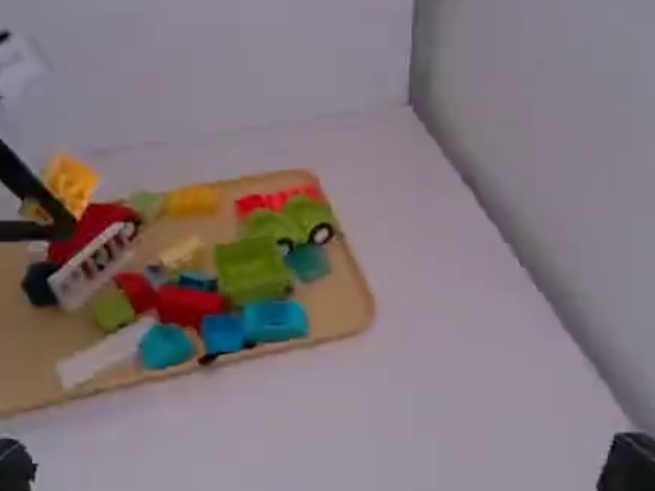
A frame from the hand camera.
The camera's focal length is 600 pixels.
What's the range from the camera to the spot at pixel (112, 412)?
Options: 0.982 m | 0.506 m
0.506 m
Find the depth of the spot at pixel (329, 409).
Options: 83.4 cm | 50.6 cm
50.6 cm
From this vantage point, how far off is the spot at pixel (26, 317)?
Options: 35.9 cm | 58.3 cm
58.3 cm
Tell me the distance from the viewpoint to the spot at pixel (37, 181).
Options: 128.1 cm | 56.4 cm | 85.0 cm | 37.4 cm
37.4 cm
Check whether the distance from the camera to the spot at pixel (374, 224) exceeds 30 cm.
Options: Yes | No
Yes
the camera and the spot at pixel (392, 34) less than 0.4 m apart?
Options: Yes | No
No
